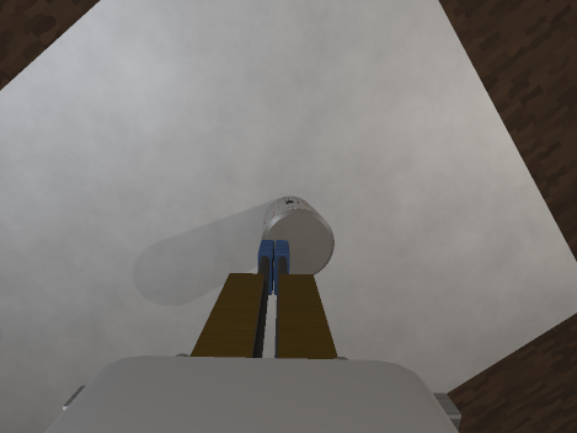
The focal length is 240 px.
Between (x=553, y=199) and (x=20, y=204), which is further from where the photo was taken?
(x=553, y=199)

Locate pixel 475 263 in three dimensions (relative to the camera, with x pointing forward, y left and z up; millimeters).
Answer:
(381, -284, -72)

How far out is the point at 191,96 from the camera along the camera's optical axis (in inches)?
11.80

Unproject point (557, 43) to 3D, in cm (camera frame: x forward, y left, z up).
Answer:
(122.5, -133.5, 86.5)

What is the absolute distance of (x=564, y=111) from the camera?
1299 millimetres

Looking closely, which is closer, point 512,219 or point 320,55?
point 320,55

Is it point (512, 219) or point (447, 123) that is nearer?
point (447, 123)

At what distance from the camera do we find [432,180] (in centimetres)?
34.8

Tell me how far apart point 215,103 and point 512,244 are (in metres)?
0.479

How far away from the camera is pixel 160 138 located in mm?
307

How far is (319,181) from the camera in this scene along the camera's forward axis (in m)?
0.336

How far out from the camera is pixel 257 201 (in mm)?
335

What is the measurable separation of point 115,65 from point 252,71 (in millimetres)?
173

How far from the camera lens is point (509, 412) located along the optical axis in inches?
66.93

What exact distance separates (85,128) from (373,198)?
40.0 centimetres

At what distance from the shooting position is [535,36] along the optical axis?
47.61 inches

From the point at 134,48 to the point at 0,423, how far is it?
0.622 metres
